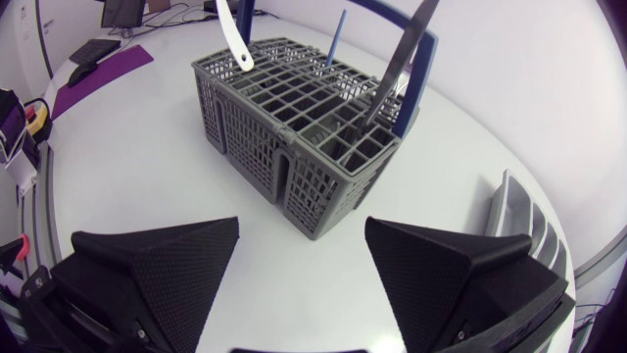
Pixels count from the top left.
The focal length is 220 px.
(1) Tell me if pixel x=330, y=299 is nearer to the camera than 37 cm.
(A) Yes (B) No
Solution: A
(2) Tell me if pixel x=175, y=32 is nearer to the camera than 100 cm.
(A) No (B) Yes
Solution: B
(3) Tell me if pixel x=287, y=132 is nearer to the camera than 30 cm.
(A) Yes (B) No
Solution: A
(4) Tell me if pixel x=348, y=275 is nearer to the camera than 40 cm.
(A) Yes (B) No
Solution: A
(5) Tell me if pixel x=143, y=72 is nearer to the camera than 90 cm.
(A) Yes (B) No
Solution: A
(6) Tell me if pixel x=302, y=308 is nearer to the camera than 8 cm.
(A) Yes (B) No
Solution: B
